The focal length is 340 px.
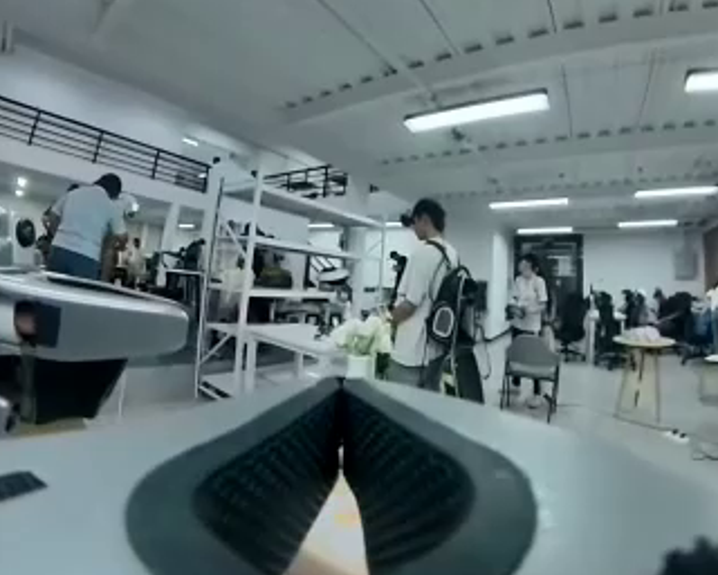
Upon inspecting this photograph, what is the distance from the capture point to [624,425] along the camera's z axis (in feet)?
8.377

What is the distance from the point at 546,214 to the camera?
202.53 inches

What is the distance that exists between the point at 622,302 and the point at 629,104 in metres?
3.723

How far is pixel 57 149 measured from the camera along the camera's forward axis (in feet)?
15.050

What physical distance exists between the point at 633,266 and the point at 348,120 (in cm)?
522.5

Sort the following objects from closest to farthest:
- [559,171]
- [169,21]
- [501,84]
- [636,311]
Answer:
[169,21] → [501,84] → [559,171] → [636,311]

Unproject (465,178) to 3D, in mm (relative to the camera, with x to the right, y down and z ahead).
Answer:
(1630, -1599, 4761)

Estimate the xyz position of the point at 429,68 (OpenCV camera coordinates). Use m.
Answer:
(0.575, -1.691, 2.240)

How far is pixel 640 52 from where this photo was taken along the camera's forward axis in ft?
5.455

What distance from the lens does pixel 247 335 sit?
254.7cm

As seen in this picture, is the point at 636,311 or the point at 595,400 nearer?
the point at 595,400

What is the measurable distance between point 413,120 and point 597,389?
371.6 centimetres

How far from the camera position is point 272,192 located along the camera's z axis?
2.584 metres

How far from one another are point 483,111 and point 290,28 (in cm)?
159.8

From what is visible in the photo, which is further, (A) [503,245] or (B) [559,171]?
(A) [503,245]

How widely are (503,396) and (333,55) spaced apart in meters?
3.512

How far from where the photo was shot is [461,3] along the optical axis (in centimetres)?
157.6

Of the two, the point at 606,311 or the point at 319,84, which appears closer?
the point at 319,84

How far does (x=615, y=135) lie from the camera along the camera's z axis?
2.967 m

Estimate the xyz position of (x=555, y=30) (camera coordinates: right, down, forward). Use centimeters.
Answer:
(138.7, -168.3, 167.7)

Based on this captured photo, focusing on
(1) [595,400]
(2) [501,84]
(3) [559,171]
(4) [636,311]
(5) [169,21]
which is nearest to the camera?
(5) [169,21]

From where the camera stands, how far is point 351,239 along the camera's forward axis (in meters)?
4.276

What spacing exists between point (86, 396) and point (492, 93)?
3.273m
